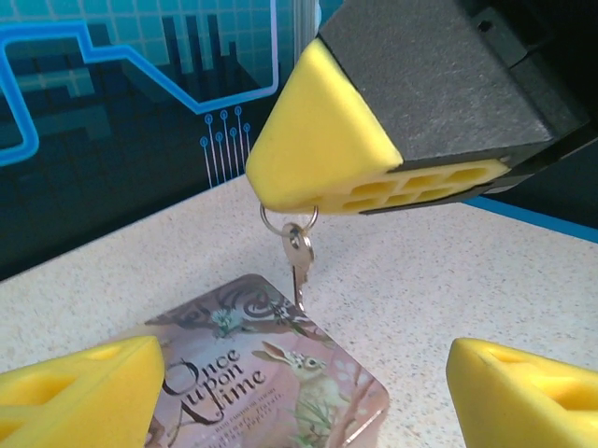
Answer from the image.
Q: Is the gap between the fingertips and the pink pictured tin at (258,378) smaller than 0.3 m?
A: yes
